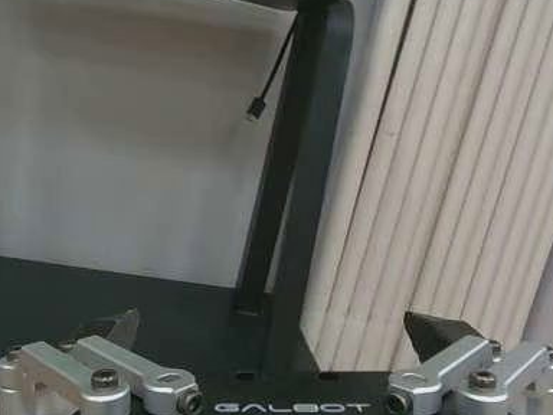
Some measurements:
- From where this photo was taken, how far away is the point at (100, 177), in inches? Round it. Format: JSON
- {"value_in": 37}
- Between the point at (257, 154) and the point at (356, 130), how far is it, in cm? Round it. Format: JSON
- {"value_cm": 20}
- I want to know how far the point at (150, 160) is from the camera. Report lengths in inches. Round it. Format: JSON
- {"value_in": 37}
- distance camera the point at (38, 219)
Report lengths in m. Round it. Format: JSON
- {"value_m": 0.94}
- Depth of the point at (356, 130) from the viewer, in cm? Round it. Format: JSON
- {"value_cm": 84}
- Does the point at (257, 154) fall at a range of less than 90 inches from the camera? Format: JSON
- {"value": true}
